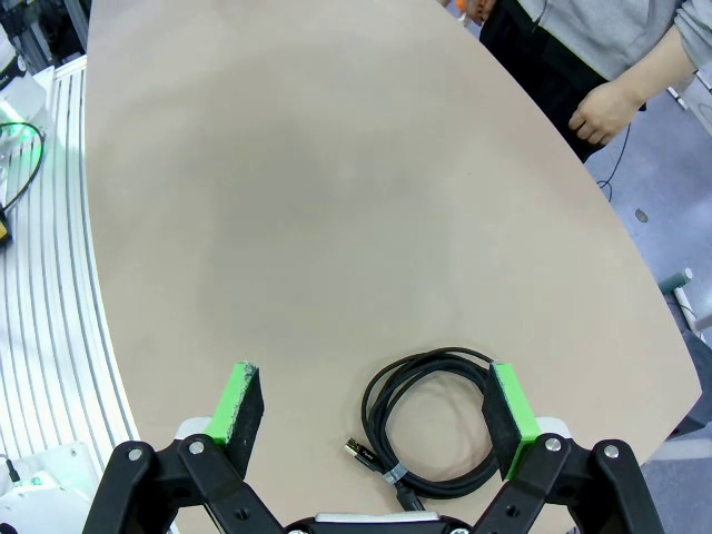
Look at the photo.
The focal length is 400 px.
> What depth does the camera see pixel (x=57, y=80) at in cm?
65.0 cm
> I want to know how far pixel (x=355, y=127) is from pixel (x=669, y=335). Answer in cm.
47.1 cm
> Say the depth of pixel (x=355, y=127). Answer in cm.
45.0 cm
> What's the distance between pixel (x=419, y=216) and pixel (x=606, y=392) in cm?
28.1 cm
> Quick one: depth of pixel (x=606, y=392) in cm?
35.9 cm
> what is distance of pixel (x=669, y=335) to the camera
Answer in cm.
39.0 cm
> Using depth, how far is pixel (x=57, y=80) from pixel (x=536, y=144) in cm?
98.2 cm
